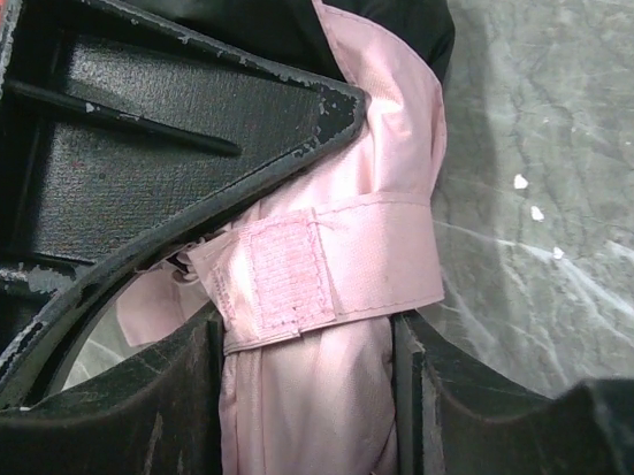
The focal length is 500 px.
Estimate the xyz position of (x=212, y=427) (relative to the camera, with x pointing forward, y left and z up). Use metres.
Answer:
(0.111, 0.023, -0.042)

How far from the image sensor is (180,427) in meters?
0.088

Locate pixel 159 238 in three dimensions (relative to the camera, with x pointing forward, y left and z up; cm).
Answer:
(11.1, 3.5, 0.0)

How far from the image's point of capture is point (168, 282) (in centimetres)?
19.7

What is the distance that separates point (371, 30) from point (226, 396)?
93 mm

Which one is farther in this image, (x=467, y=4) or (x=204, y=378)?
(x=467, y=4)

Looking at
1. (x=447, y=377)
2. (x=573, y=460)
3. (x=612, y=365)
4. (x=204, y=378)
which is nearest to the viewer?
(x=573, y=460)

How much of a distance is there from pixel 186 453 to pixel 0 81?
80mm

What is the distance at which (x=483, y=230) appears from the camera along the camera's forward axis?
0.156m

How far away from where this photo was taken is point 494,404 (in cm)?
6.8

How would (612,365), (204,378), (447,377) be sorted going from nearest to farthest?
1. (447,377)
2. (204,378)
3. (612,365)

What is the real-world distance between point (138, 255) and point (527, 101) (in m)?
0.119

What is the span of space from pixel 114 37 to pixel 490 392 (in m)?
0.104

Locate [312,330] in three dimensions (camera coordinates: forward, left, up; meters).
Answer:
(0.112, 0.001, -0.021)

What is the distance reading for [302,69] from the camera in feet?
0.379

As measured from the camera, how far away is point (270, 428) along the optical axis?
0.115m

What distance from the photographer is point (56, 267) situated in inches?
4.22

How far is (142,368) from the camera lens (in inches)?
3.60

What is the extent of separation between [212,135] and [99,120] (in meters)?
0.024

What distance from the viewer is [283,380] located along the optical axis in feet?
0.374

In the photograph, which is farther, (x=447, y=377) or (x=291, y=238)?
(x=291, y=238)

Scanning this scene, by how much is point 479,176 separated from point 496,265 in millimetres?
28

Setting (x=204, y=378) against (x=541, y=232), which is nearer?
(x=204, y=378)
